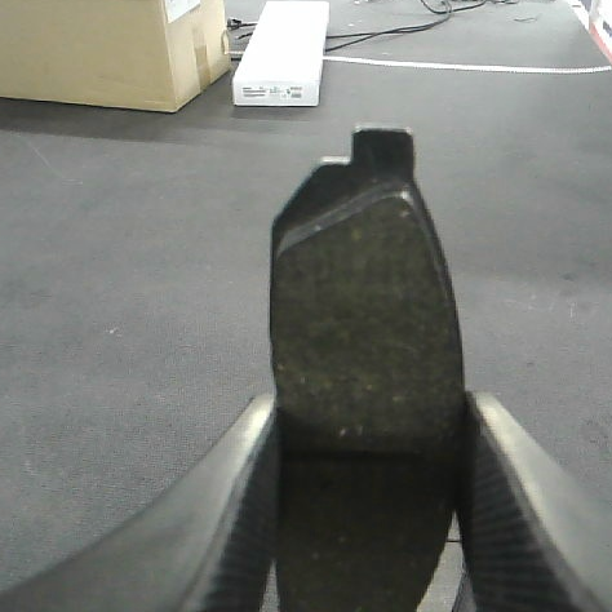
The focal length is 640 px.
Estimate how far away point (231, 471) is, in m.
0.09
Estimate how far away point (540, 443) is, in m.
0.48
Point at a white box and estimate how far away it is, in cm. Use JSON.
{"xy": [278, 72], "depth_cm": 106.7}
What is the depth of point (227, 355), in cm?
55.8
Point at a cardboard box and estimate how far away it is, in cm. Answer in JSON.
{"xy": [146, 51], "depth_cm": 97.8}
